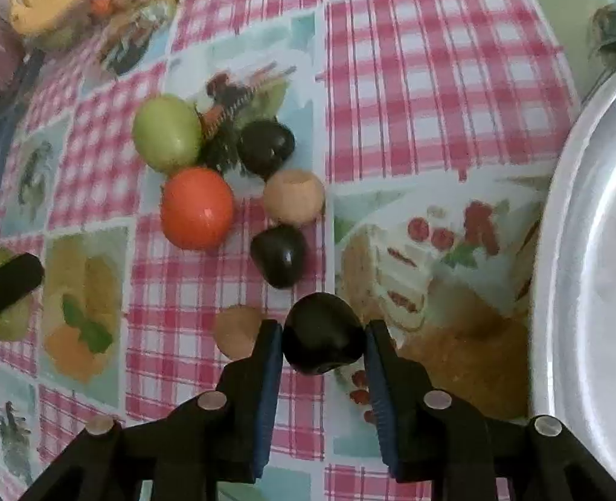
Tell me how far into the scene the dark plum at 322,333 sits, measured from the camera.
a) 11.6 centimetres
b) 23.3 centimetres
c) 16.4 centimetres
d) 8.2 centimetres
a) 11.6 centimetres
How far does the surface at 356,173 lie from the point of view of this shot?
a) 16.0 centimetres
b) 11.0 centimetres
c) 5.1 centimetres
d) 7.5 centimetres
a) 16.0 centimetres
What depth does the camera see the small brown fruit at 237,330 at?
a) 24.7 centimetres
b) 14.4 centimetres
b) 14.4 centimetres
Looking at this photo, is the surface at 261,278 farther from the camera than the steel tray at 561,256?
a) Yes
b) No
a) Yes
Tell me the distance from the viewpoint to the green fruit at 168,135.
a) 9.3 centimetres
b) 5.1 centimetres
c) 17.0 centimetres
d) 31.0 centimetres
c) 17.0 centimetres
